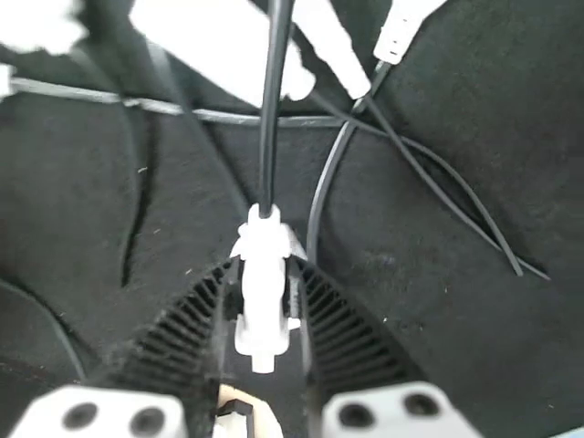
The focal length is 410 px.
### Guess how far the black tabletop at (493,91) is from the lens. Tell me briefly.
15.6 centimeters, roughly.

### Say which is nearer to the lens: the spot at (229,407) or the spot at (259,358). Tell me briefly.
The spot at (259,358).

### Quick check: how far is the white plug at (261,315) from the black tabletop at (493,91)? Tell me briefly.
Straight line: 11.9 centimeters.

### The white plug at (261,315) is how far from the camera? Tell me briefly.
About 12.4 centimeters.

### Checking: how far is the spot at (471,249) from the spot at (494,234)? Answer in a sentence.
It's about 1.2 centimeters.

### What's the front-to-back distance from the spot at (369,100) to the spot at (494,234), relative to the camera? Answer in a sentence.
I'd say 3.0 centimeters.

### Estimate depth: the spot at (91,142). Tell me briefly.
18.0 centimeters from the camera.

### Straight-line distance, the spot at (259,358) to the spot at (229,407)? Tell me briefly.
About 15.9 centimeters, straight-line.

